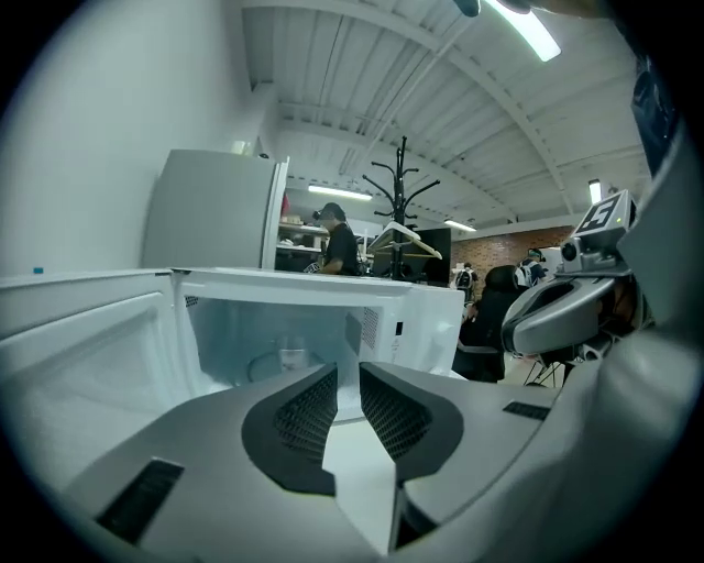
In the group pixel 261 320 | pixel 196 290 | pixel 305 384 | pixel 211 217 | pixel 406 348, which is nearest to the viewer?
pixel 305 384

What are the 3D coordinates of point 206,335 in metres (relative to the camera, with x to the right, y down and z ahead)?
(-0.247, 0.096, 0.224)

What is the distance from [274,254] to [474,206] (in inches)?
186.62

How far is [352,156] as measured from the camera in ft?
8.084

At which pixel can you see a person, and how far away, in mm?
(337, 247), 1226 mm

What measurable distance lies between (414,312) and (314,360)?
0.279 metres

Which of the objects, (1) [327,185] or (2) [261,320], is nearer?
(2) [261,320]

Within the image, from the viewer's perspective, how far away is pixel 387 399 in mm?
74

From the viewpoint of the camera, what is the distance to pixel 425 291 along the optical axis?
0.223 metres

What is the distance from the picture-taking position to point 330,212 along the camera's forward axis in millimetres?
1316

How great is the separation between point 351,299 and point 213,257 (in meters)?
0.607

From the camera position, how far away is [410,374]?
0.263 feet

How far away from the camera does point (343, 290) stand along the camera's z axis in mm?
223

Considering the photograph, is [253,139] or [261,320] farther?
[253,139]

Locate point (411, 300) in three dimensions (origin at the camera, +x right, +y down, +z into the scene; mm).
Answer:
(92, 31, 239)

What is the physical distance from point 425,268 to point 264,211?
6.923ft

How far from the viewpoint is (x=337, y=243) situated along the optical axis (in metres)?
1.238

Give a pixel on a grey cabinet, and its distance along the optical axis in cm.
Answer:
(215, 209), 50.3 cm

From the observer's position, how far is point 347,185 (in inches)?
136.59

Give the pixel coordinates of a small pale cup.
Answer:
(292,357)

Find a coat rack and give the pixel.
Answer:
(402, 186)
